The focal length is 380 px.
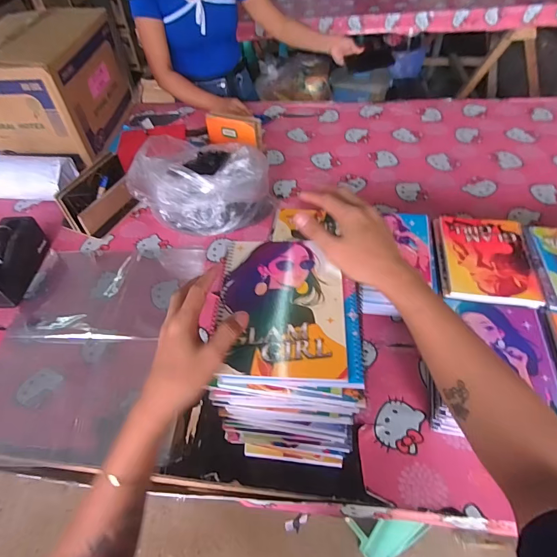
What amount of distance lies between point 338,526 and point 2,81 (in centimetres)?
170.0

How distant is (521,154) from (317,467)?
1025 mm

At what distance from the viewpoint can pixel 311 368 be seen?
0.392m

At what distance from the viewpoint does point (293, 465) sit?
1.897ft

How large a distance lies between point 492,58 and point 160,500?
2.864m

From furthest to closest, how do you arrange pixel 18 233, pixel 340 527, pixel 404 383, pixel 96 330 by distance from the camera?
pixel 340 527 → pixel 18 233 → pixel 96 330 → pixel 404 383

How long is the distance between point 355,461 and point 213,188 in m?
0.588

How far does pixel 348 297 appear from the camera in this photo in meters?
0.449

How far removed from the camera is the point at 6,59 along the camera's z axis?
949mm

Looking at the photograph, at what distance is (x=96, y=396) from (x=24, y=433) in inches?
5.02

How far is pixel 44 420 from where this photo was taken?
64.5 cm

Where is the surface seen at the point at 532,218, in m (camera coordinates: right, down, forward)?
(0.596, -0.139, 0.926)

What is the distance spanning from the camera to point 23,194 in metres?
1.035

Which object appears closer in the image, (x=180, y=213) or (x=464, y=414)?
(x=464, y=414)

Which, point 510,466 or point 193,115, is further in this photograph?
point 193,115

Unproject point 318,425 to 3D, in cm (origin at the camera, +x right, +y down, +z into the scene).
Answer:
(4.9, 18.5, 47.1)

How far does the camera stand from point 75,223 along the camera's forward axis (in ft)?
3.028

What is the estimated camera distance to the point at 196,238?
0.910 meters

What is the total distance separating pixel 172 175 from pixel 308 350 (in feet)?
1.882

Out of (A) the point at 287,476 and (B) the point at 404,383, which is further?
(B) the point at 404,383

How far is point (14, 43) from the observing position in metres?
1.014

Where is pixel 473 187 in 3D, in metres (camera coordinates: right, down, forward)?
(0.498, -0.231, 1.003)

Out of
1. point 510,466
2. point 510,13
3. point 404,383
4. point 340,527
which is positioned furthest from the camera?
point 510,13
